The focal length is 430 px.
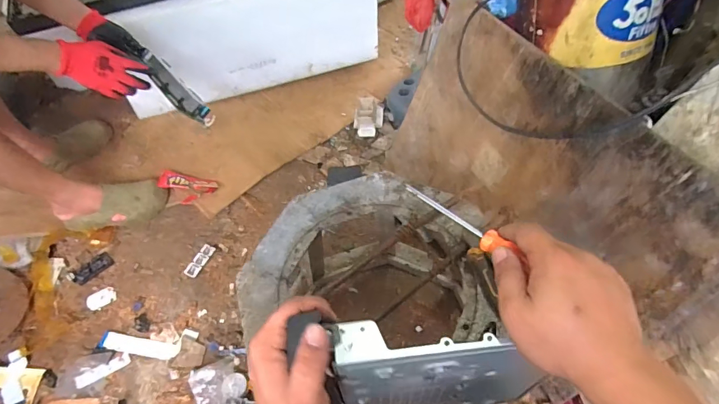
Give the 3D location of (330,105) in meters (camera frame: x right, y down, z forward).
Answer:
(-0.094, -0.314, 1.394)

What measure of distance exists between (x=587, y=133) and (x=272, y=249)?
56.0 cm

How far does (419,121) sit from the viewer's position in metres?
1.092

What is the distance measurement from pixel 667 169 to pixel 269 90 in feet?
3.730

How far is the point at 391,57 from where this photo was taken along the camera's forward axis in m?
1.541

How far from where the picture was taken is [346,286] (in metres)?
1.001

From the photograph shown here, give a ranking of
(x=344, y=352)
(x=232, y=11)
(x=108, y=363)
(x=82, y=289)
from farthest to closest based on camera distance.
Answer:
1. (x=232, y=11)
2. (x=82, y=289)
3. (x=108, y=363)
4. (x=344, y=352)

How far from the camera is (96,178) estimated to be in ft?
3.954

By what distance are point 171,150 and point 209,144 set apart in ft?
0.348

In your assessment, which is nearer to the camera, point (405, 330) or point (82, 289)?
point (405, 330)

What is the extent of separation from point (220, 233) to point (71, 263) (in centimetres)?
36.2

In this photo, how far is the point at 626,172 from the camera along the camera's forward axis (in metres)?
0.684

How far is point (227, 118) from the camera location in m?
1.303

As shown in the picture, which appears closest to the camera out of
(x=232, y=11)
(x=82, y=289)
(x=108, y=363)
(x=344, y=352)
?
(x=344, y=352)

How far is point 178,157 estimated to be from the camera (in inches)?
47.66

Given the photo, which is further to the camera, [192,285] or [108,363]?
[192,285]

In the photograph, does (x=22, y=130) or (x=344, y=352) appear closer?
(x=344, y=352)

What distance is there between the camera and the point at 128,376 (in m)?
0.916

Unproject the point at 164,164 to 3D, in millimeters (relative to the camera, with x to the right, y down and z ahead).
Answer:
(-548, -106, 1207)

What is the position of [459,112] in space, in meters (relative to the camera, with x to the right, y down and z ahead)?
(0.226, -0.202, 0.972)

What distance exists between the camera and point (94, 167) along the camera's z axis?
1.260 m

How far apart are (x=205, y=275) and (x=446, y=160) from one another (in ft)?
2.128

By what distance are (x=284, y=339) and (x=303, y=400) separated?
0.049 meters
